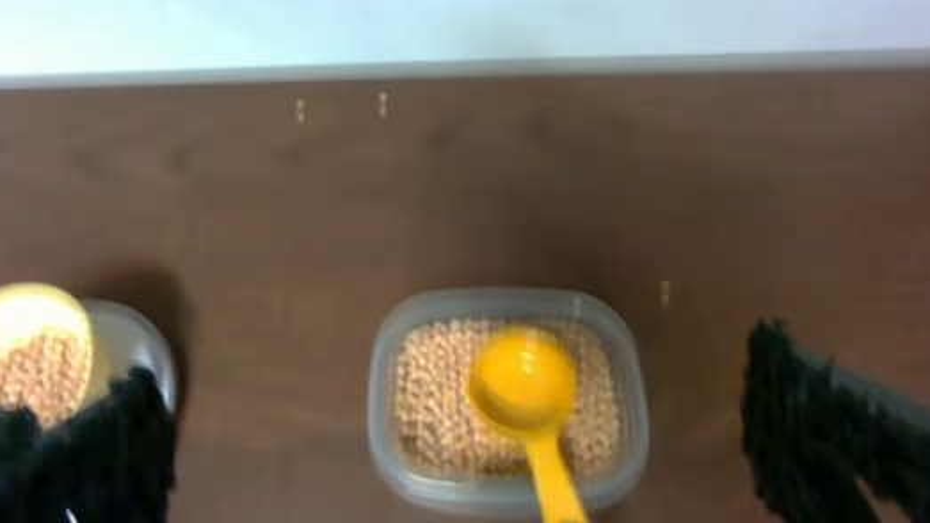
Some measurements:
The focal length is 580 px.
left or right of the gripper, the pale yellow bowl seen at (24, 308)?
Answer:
It's left for the pale yellow bowl seen at (24, 308).
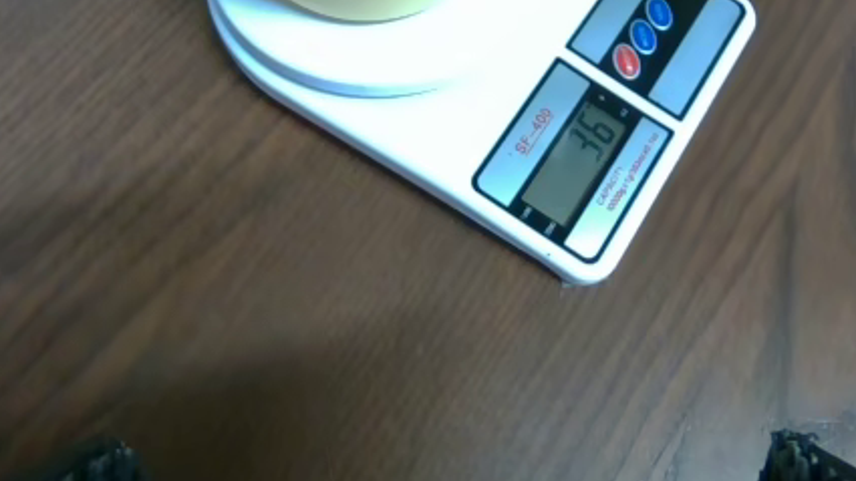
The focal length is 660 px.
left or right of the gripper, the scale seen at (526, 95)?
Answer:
It's right for the scale seen at (526, 95).
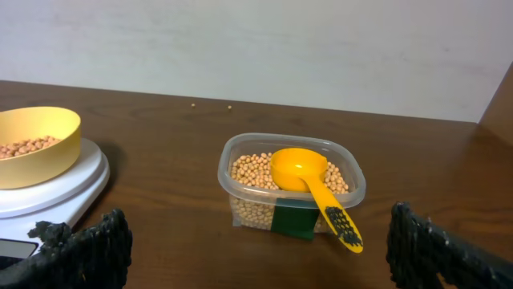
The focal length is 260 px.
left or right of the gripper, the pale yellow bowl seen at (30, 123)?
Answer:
It's left for the pale yellow bowl seen at (30, 123).
